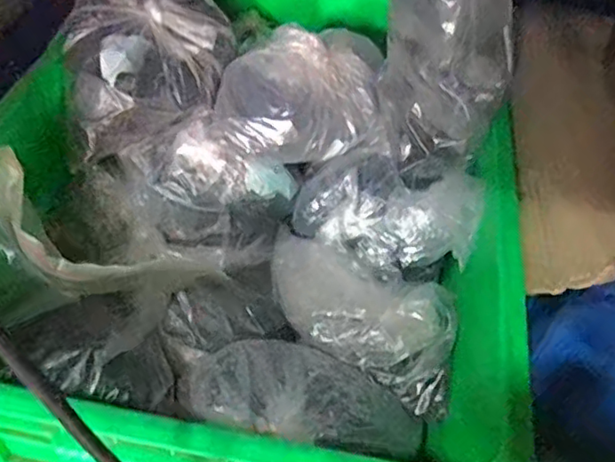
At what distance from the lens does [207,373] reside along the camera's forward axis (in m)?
0.486

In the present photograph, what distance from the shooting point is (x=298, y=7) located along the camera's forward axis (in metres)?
0.745

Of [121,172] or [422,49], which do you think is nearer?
[422,49]

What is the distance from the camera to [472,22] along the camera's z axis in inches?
17.94

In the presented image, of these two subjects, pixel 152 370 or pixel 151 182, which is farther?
pixel 151 182

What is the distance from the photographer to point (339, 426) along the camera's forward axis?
1.427ft

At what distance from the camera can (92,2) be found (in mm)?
563

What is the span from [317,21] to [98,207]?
1.195 feet

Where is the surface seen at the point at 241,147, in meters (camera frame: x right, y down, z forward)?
(-0.061, -0.077, 0.566)

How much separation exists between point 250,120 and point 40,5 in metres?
0.212

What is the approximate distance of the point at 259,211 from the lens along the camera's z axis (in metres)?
0.592

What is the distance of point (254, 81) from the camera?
569 mm

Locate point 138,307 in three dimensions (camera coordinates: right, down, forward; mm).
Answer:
(-139, 63, 500)

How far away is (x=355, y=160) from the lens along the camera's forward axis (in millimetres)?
607

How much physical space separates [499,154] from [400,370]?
19.5 cm

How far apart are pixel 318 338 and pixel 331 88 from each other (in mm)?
236

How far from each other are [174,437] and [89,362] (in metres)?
0.136

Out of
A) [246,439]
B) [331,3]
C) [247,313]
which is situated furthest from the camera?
[331,3]

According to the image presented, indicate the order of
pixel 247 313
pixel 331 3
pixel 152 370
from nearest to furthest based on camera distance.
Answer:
pixel 152 370 → pixel 247 313 → pixel 331 3

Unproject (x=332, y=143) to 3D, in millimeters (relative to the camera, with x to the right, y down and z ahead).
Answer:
(24, -84, 584)

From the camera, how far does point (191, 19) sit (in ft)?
1.882

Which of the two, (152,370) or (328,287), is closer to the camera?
(152,370)

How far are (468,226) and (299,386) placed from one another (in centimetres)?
20.1
